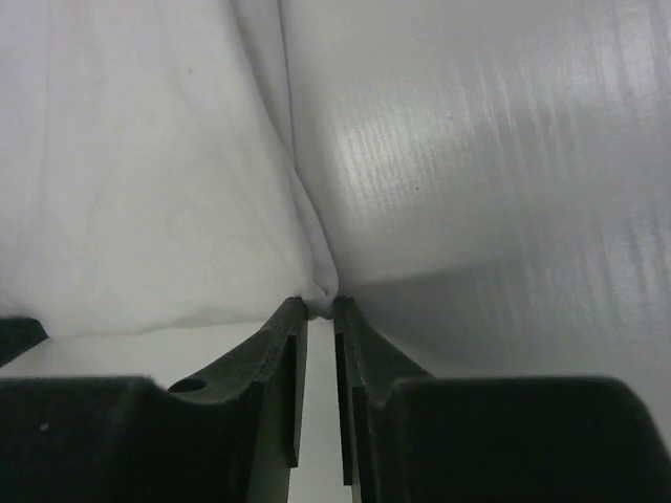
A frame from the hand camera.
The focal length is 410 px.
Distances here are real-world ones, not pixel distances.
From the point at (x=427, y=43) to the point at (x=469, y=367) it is 0.103 metres.
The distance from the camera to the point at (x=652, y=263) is 0.109 metres.
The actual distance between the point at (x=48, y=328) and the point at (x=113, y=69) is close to 0.154 metres.
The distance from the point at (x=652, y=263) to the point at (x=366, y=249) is 0.082 metres.
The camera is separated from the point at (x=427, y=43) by 0.121 metres.
